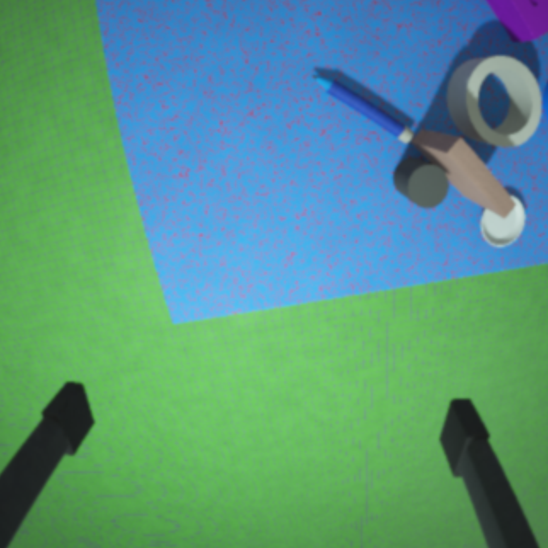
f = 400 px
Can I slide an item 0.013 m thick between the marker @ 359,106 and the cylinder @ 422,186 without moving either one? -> Yep
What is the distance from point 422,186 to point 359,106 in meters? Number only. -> 0.108
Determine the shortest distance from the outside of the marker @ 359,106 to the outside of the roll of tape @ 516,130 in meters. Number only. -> 0.056
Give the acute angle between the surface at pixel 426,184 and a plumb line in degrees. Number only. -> 90
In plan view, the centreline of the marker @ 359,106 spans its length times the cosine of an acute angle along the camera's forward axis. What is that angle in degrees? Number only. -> 56
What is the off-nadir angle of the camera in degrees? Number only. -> 24
